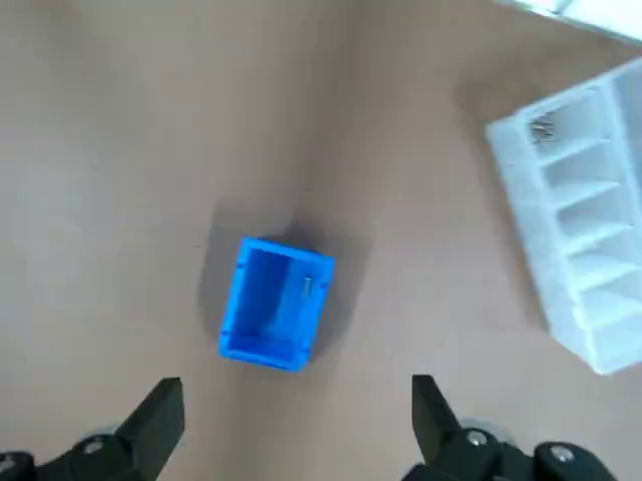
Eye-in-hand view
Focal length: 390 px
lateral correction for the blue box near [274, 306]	Left: 6.1 cm.
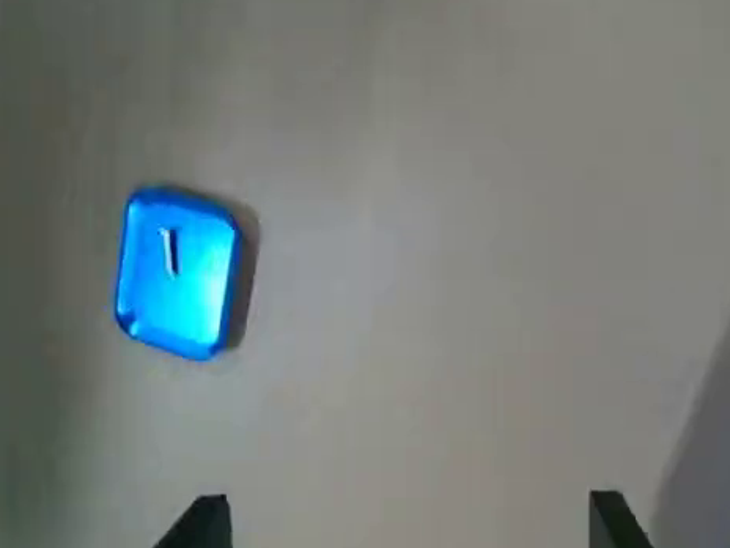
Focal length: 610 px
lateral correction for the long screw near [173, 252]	Left: 17.9 cm.
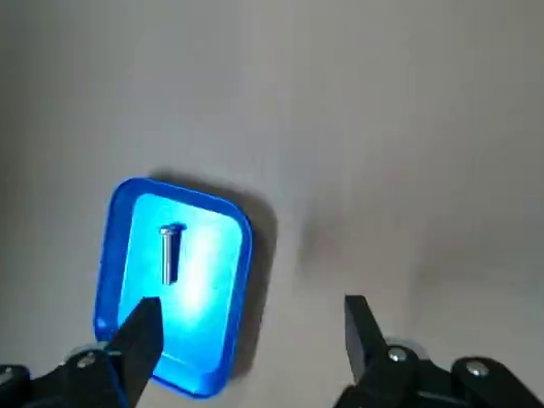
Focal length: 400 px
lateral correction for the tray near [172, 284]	Left: 5.0 cm.
